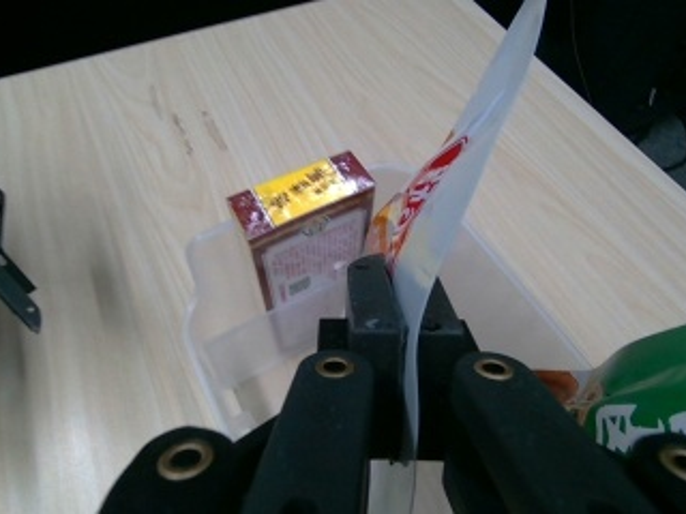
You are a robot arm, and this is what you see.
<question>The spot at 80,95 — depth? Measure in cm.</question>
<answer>40.3</answer>
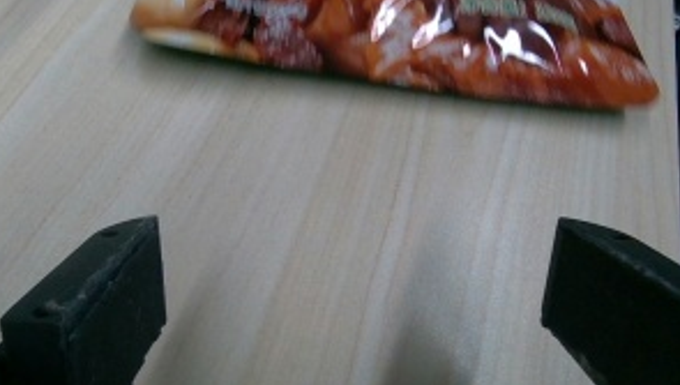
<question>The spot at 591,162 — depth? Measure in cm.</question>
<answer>16.0</answer>
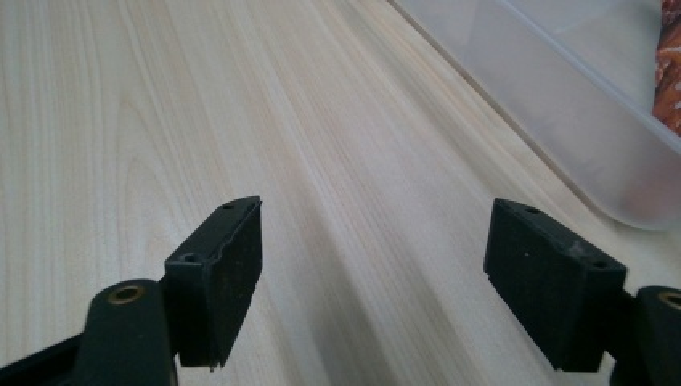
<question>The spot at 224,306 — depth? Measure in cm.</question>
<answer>7.1</answer>
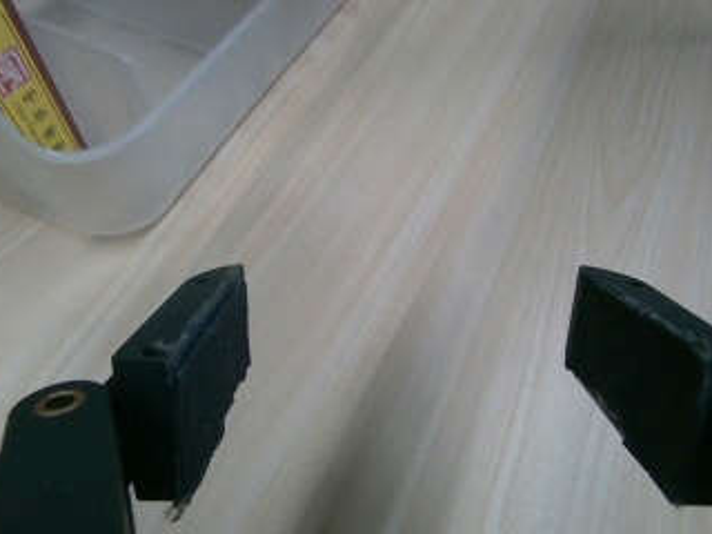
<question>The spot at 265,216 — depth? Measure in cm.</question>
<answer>19.0</answer>
